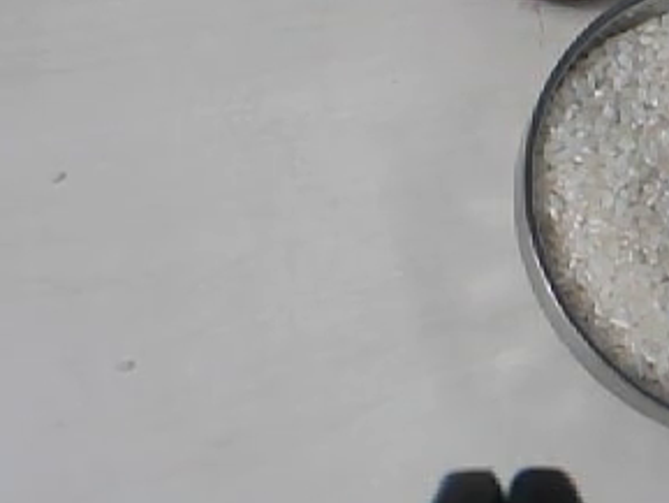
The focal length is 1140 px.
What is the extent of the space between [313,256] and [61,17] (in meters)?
0.111

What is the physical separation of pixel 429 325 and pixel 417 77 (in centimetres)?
8.5

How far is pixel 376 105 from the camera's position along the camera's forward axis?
37.5 centimetres

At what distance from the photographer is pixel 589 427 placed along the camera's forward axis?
34.8cm

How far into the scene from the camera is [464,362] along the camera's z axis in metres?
0.352

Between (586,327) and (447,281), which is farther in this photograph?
(447,281)

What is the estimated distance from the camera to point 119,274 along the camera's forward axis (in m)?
0.355

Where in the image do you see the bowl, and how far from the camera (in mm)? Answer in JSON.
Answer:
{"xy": [531, 214], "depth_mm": 299}

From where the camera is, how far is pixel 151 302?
1.158ft

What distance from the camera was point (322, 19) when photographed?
15.09 inches

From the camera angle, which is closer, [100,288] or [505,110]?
[100,288]

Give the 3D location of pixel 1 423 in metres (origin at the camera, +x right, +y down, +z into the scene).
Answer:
(-0.093, 0.049, 0.341)

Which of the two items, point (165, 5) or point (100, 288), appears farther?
point (165, 5)

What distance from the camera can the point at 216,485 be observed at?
338 millimetres

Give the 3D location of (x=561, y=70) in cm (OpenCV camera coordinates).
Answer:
(6.3, -5.0, 31.1)

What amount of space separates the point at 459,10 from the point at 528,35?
0.083 ft

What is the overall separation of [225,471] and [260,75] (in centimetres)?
12.7

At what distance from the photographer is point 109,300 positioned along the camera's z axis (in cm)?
35.3
